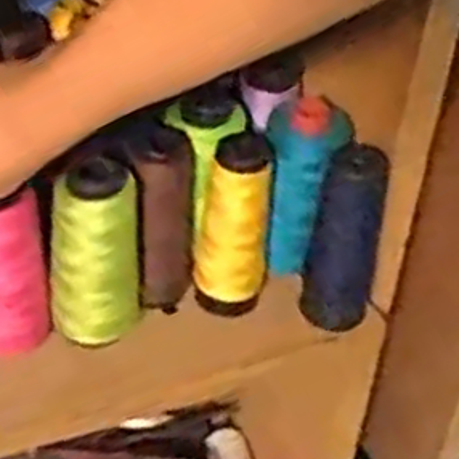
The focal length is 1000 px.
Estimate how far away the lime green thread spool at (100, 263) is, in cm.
56.6
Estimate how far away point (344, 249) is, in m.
0.564
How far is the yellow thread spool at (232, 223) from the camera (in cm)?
59.7
